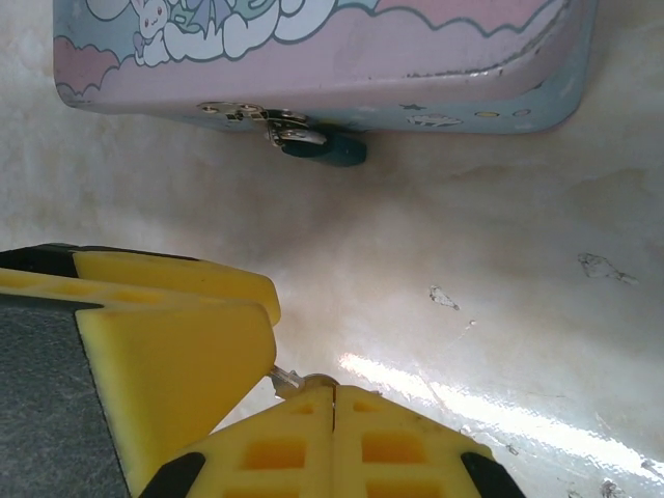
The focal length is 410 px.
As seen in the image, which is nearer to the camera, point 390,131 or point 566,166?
point 566,166

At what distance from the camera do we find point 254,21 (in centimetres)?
9.8

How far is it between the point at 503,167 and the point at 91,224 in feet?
0.921

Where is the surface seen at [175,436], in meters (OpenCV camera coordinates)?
(-0.028, 0.033, 0.073)

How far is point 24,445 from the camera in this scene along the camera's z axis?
6.8 cm

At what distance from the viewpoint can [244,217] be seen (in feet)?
0.683

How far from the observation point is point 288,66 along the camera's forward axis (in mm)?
93

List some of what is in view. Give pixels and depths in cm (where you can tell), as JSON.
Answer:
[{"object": "tiny padlock", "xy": [327, 148], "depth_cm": 14.7}, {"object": "pastel cartoon tin", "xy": [415, 62], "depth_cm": 7.7}, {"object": "small metal key", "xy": [285, 383]}]

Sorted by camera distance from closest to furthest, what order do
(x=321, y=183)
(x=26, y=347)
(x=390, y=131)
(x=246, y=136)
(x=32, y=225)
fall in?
(x=26, y=347) < (x=390, y=131) < (x=321, y=183) < (x=246, y=136) < (x=32, y=225)

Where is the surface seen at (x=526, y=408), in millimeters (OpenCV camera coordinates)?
(67, 53, 140)

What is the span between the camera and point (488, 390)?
5.77 inches

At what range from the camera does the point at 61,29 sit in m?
0.149

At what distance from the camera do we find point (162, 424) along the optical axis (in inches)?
2.88

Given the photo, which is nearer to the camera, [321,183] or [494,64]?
[494,64]

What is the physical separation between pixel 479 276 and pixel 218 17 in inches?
4.52

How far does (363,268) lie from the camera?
171 mm

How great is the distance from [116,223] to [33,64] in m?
0.172
